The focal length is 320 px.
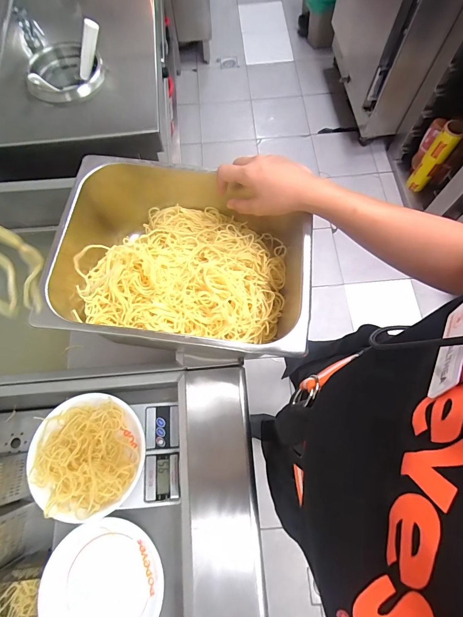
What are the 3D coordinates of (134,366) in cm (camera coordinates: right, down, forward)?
(-15.6, 9.3, 50.8)

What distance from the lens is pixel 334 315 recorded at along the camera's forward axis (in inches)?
53.22

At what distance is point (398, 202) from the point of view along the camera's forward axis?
1641 millimetres

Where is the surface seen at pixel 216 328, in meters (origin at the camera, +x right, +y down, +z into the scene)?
(-0.021, 0.027, 0.430)

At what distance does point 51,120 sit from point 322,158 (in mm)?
1370

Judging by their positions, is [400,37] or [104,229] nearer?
[104,229]

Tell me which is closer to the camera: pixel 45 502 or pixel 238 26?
pixel 45 502

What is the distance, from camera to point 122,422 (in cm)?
50.2

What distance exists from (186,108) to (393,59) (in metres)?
0.96

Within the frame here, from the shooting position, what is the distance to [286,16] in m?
1.79

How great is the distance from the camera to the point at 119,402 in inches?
19.64

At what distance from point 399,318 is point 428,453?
1411 mm

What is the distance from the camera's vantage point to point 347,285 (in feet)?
4.63

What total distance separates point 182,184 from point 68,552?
581 mm

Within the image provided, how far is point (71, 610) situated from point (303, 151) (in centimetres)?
184.4

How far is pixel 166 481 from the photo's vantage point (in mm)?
506

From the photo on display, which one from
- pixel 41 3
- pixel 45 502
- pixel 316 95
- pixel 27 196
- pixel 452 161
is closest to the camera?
pixel 45 502

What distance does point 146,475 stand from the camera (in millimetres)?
506

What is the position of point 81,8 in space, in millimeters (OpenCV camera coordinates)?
(-442, -884, 932)

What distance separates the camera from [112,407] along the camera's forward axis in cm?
50.2

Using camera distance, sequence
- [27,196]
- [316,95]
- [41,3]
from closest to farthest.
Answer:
1. [27,196]
2. [41,3]
3. [316,95]

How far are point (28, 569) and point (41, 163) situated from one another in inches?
28.29

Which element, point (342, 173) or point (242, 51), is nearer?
point (342, 173)
